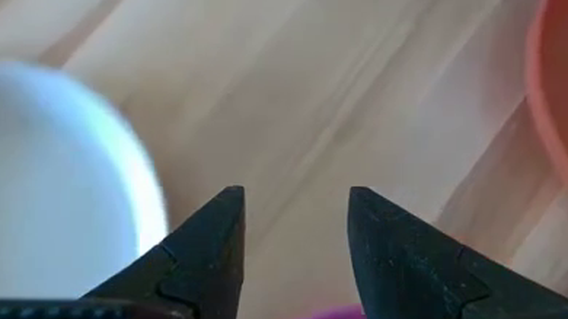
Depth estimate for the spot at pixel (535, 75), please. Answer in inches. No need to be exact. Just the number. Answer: 10
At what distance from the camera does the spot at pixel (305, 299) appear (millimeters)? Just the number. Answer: 261
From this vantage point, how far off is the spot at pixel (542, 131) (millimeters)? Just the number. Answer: 246
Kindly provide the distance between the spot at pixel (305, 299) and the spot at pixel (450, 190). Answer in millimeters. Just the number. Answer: 100
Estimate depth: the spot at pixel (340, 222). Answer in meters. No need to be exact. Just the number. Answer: 0.27
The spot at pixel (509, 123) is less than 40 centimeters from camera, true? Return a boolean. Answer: True
